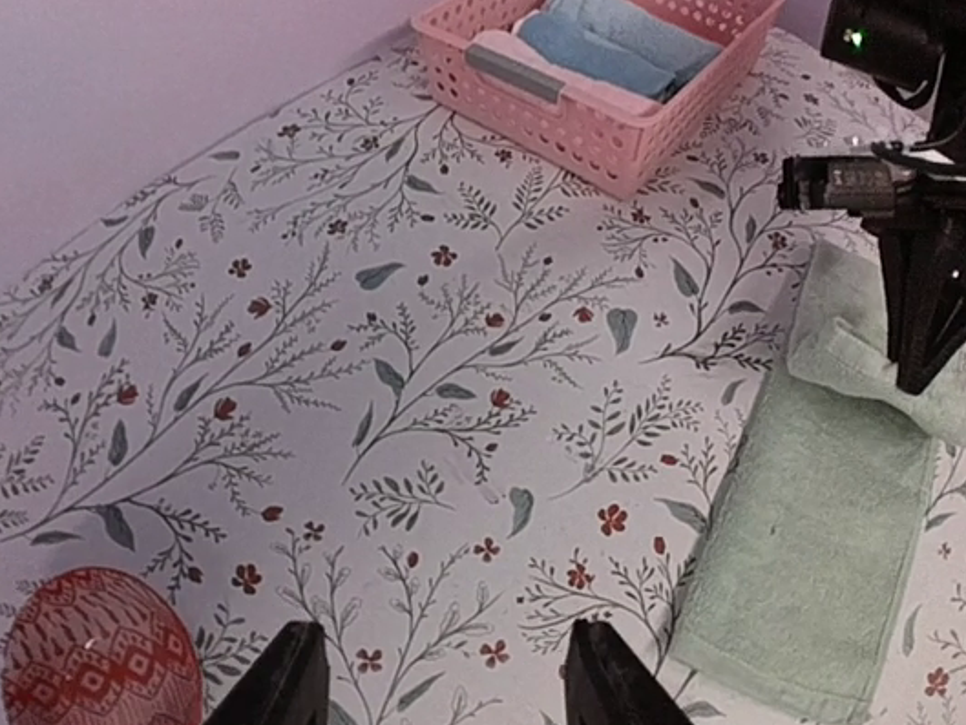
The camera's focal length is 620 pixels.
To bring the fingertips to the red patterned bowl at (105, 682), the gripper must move 18.2 cm left, 19.3 cm down and 9.5 cm forward.
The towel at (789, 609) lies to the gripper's right.
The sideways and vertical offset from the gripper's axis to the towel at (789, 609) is 18.2 cm right and 16.2 cm down.
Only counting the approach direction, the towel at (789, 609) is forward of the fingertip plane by 12.3 cm.
